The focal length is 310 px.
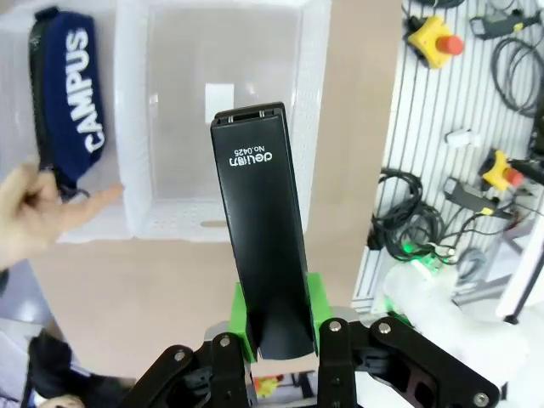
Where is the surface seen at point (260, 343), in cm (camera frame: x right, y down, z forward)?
(-0.6, 6.2, 13.2)

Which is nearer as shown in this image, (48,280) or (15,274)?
(48,280)

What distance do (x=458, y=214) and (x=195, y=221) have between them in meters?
0.619

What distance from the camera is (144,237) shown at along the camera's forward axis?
13.84 inches

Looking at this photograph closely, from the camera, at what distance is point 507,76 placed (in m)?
0.527

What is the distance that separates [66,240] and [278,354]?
0.338 m

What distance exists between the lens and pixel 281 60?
35.4 cm

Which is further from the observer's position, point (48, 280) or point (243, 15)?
point (48, 280)

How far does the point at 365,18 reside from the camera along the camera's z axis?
0.340 meters

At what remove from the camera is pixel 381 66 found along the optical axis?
0.374 meters

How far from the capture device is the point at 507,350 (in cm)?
37.3

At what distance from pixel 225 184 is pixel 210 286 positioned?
1.354ft

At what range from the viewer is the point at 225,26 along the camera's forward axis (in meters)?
0.324

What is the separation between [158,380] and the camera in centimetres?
8.9

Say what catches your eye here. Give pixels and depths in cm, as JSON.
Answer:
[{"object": "black stapler", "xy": [264, 238], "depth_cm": 11.7}]

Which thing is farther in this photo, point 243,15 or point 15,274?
point 15,274

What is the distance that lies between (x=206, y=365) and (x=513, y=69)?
2.729ft

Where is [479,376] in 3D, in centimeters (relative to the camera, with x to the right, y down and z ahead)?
(6.2, 5.0, 6.8)
